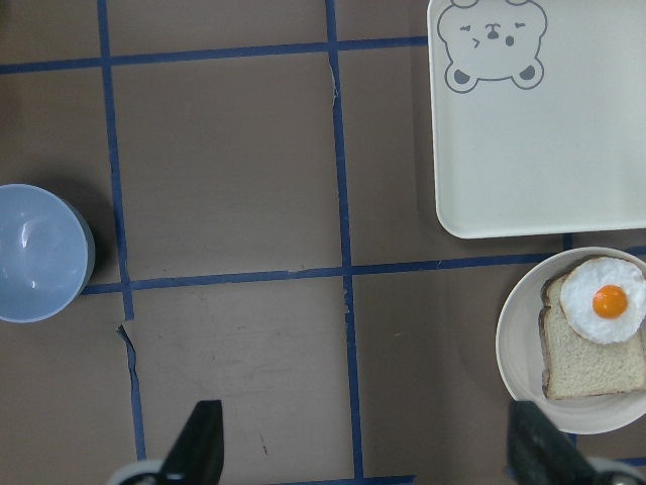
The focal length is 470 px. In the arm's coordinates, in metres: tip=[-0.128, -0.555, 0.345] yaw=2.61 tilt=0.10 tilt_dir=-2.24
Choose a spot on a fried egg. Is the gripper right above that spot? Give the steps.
Fried egg: at (604, 290)
Going straight down, the gripper lands at: (336, 291)
Error right in the picture ≈ 0.274 m
Error up in the picture ≈ 0.000 m
Picture right, in the arm's axes = (cos(yaw), sin(yaw)) = (cos(2.61), sin(2.61)) = (-0.862, 0.507)
Picture up, in the arm's axes = (-sin(yaw), cos(yaw)) = (-0.507, -0.862)
Move = error right * picture right + error up * picture up = 0.274 * (-0.862, 0.507) + 0.000 * (-0.507, -0.862) = (-0.236, 0.139) m
Goal = tip + move = (-0.128, -0.555) + (-0.236, 0.139) = (-0.364, -0.416) m
Distance to move = sqrt((-0.236)^2 + 0.139^2) = 0.274 m
Lined up (within 0.02 m)? 0.274 >= 0.02, so no
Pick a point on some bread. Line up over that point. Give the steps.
Bread: at (583, 368)
Going straight down, the gripper lands at: (336, 291)
Error right in the picture ≈ 0.259 m
Error up in the picture ≈ -0.083 m
Picture right, in the arm's axes = (cos(yaw), sin(yaw)) = (cos(2.61), sin(2.61)) = (-0.862, 0.507)
Picture up, in the arm's axes = (-sin(yaw), cos(yaw)) = (-0.507, -0.862)
Move = error right * picture right + error up * picture up = 0.259 * (-0.862, 0.507) + (-0.083) * (-0.507, -0.862) = (-0.181, 0.203) m
Goal = tip + move = (-0.128, -0.555) + (-0.181, 0.203) = (-0.309, -0.352) m
Distance to move = sqrt((-0.181)^2 + 0.203^2) = 0.272 m
Lined up to begin with (within 0.02 m)? 0.272 >= 0.02, so no
